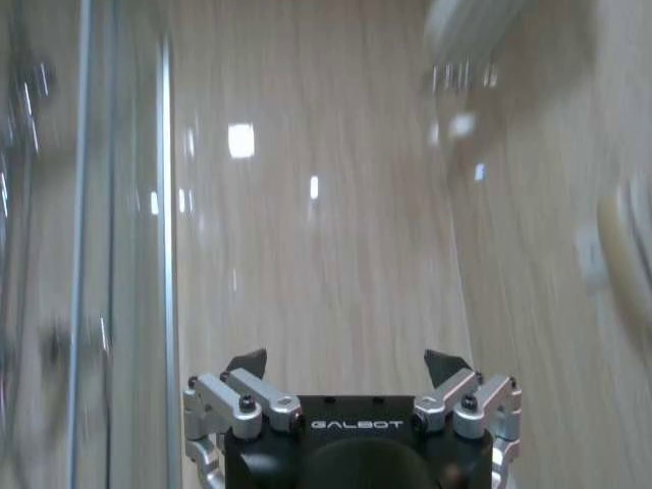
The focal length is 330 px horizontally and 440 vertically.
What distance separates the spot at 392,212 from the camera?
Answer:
Looks like 1275 millimeters.
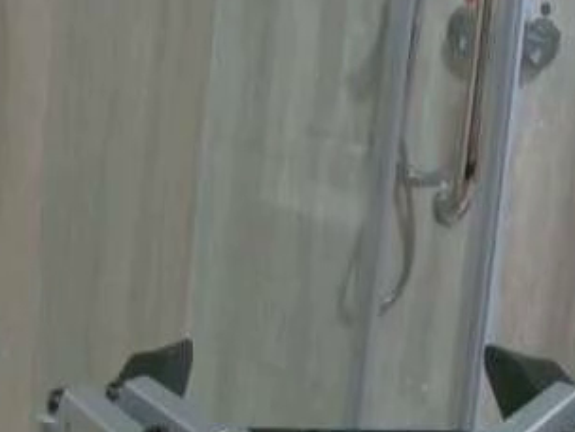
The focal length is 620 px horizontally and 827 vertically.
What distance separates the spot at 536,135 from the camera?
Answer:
Looks like 1140 millimeters.
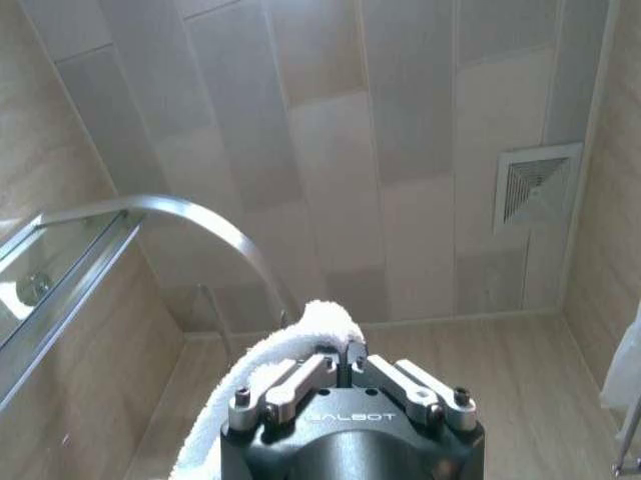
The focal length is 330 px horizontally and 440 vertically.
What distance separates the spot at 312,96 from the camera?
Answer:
Looks like 1154 millimeters.
